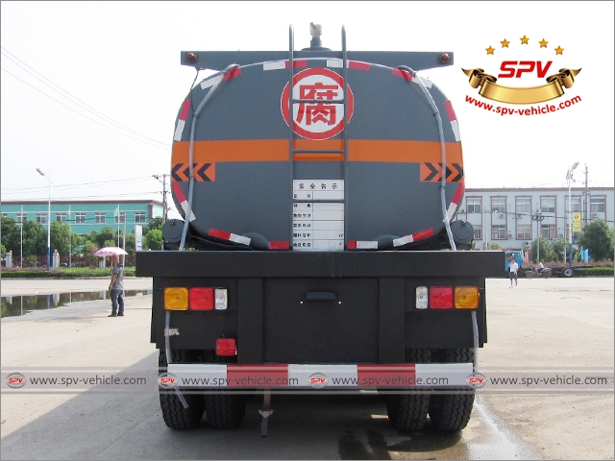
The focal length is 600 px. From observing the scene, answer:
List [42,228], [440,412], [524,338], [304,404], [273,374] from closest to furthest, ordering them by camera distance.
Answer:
[273,374] → [440,412] → [304,404] → [524,338] → [42,228]

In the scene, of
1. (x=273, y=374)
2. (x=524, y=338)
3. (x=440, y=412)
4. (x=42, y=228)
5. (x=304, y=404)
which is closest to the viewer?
(x=273, y=374)

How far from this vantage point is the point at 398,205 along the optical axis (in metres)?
4.58

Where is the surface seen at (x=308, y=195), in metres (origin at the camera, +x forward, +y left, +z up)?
(4.50, -0.01, 0.26)

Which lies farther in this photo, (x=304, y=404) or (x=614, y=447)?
(x=304, y=404)

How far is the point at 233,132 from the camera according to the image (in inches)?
182

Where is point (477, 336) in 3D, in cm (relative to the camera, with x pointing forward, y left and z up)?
(416, -118, -74)

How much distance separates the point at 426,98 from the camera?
4.66 m

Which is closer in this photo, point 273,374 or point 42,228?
point 273,374

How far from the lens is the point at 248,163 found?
457 centimetres

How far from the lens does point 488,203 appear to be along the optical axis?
28.0m

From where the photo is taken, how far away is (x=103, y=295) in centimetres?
2367

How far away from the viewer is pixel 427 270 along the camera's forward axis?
4059 millimetres

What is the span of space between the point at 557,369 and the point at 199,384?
17.8ft

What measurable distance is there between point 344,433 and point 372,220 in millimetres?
1849

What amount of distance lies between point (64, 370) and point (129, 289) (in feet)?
68.6

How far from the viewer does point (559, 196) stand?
58.1 m

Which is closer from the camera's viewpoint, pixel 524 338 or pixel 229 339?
pixel 229 339

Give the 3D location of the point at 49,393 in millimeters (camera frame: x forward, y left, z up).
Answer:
(6551, 2815, -1777)

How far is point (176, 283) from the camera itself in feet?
13.5

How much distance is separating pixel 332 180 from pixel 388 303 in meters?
1.03

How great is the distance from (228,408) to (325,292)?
4.57 ft

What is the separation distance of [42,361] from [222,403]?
4.76 meters
